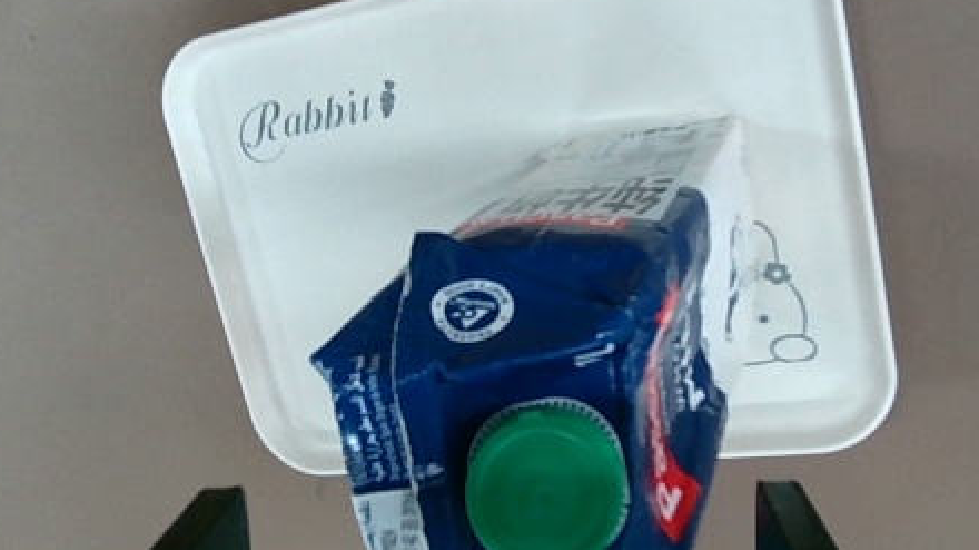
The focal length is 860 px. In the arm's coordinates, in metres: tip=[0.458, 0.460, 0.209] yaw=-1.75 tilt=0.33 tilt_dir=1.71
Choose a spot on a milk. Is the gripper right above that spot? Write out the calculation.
Milk: at (532, 384)
Where the gripper would land: (502, 497)
Gap right in the image ~ 0.004 m
Gap up in the image ~ 0.020 m
Image right, in the arm's axes = (cos(yaw), sin(yaw)) = (cos(-1.75), sin(-1.75)) = (-0.178, -0.984)
Image up, in the arm's axes = (-sin(yaw), cos(yaw)) = (0.984, -0.178)
Move = gap right * image right + gap up * image up = 0.004 * (-0.178, -0.984) + 0.020 * (0.984, -0.178) = (0.019, -0.007) m
Goal = tip + move = (0.458, 0.460) + (0.019, -0.007) = (0.477, 0.453) m
Distance to move = sqrt(0.019**2 + (-0.007)**2) = 0.02025 m
Lined up (within 0.02 m)? 0.02025 >= 0.02, so no
